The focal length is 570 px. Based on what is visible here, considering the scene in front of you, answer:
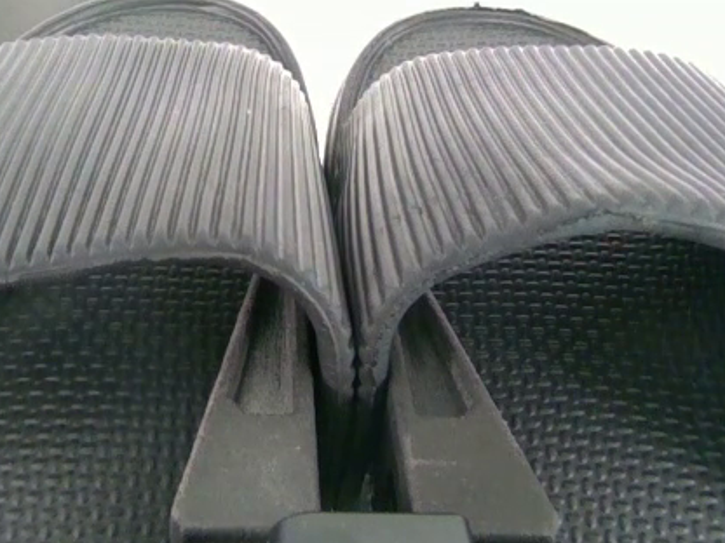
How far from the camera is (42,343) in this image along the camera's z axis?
4.33 inches

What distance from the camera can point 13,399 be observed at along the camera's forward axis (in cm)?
10.8

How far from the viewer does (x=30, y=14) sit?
1.474 feet

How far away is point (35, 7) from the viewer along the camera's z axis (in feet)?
1.483
